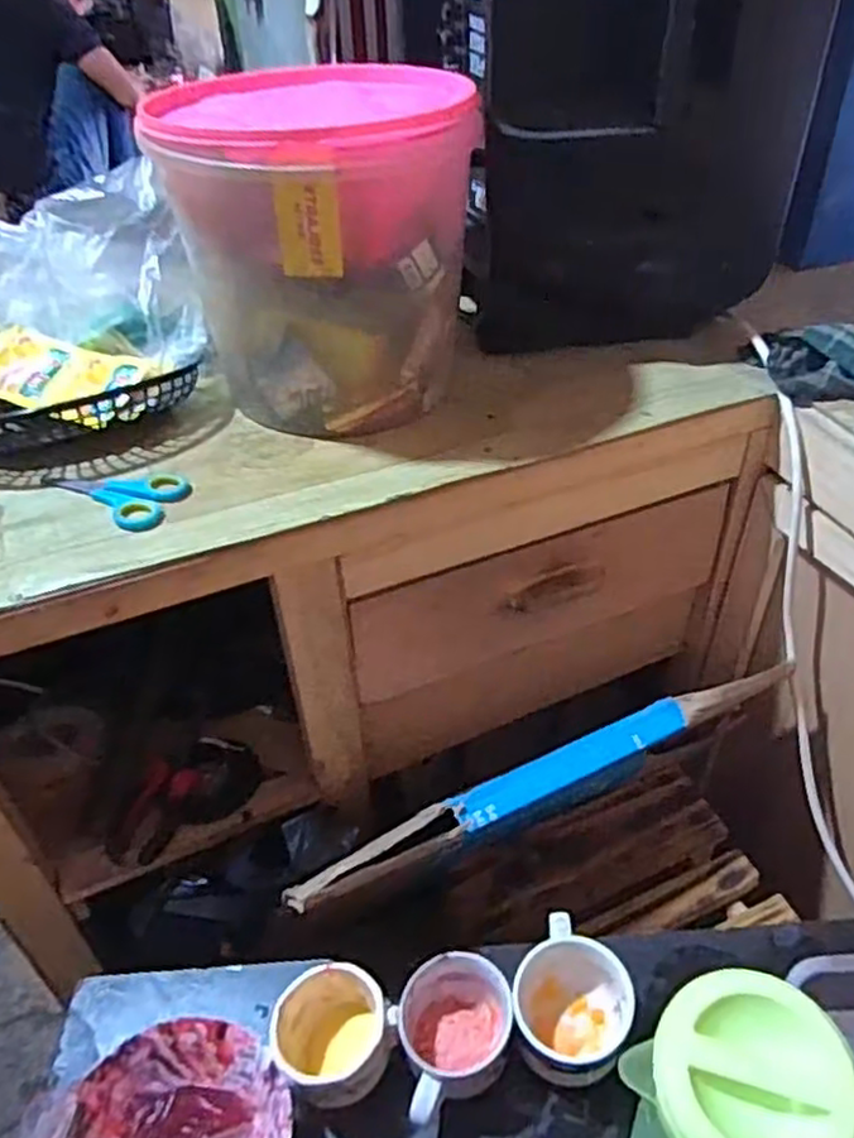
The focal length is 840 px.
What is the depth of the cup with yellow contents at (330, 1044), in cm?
58.7
